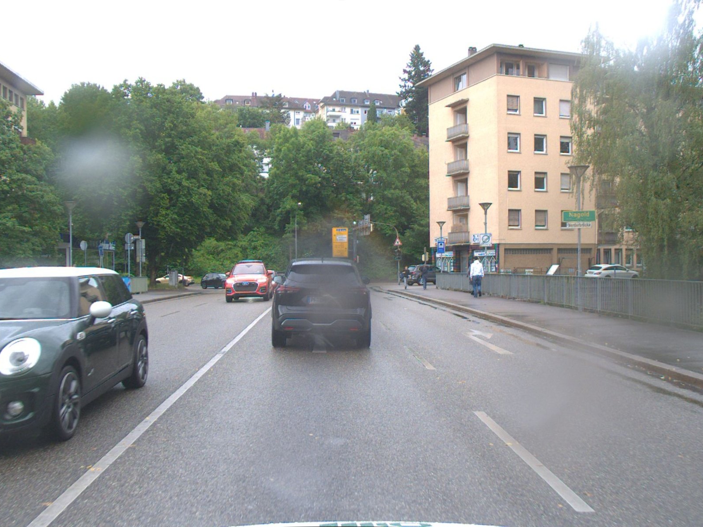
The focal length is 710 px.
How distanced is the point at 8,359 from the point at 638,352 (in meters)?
9.33

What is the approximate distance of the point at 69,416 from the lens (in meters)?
6.12

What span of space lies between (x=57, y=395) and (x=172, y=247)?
5270cm

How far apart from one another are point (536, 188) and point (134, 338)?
171 feet

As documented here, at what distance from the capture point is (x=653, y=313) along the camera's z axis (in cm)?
1717

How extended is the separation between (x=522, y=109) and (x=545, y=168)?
4903 mm

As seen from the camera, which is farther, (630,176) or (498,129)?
(498,129)

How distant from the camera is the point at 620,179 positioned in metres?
40.5

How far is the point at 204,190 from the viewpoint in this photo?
52.5 metres

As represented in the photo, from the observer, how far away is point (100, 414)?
701 cm

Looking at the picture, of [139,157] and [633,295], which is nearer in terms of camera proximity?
[633,295]

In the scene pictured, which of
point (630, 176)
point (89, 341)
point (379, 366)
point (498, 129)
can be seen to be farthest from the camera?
point (498, 129)

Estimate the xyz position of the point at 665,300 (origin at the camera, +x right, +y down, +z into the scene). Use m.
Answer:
(7.28, 0.82, 16.62)

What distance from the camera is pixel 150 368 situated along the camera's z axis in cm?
912

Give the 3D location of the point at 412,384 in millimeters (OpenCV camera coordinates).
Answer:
(763, 1442, 8846)

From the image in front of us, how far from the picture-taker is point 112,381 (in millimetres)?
7337

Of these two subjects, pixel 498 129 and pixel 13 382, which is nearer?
pixel 13 382

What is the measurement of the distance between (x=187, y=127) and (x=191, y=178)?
13.5 ft

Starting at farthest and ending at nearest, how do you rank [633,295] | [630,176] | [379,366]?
[630,176] > [633,295] > [379,366]

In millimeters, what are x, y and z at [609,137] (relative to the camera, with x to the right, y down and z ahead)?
(15409, -7172, 42620)

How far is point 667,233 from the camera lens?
40.2m

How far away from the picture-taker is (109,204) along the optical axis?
51610 mm

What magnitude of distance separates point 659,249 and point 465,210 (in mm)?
17700
